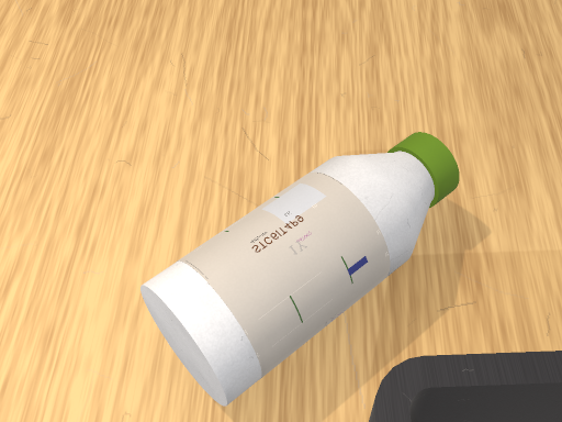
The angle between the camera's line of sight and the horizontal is 53 deg.
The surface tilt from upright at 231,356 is 36 deg.
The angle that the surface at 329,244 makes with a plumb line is 60 deg.
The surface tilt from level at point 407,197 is 46 deg.
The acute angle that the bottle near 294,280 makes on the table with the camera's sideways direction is 40 deg.
